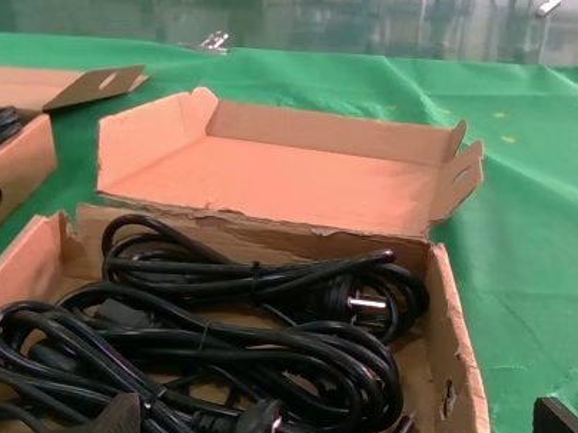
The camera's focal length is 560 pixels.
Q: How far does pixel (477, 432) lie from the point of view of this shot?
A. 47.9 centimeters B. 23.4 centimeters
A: B
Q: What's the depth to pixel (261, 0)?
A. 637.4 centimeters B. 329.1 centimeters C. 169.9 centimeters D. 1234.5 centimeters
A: B
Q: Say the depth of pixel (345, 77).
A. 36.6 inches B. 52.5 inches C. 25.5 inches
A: C
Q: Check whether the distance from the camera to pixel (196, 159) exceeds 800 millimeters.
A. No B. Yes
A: A
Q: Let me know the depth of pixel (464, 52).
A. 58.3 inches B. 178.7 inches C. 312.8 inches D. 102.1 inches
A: D
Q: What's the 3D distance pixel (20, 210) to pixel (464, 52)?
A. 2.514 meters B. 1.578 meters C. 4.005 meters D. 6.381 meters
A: A
